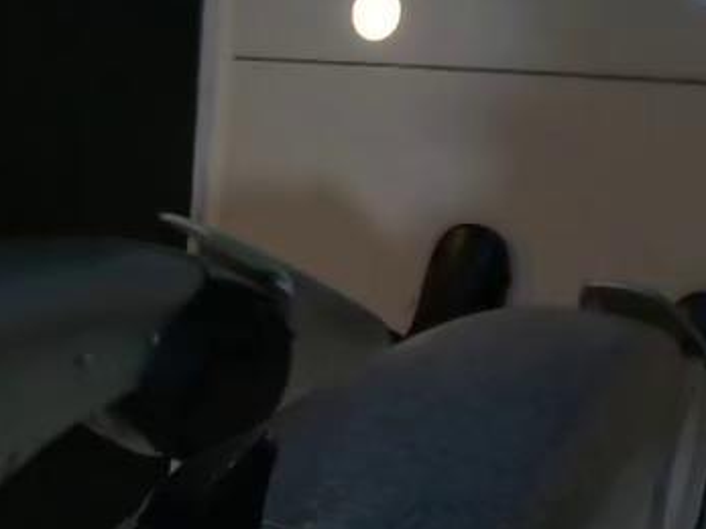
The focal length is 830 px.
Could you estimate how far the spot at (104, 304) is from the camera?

Approximately 28.9 cm

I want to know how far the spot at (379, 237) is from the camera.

Approximately 70.7 cm

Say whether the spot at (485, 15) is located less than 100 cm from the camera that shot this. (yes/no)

Yes

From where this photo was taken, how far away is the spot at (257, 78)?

Approximately 75.9 cm

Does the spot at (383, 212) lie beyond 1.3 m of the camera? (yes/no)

No

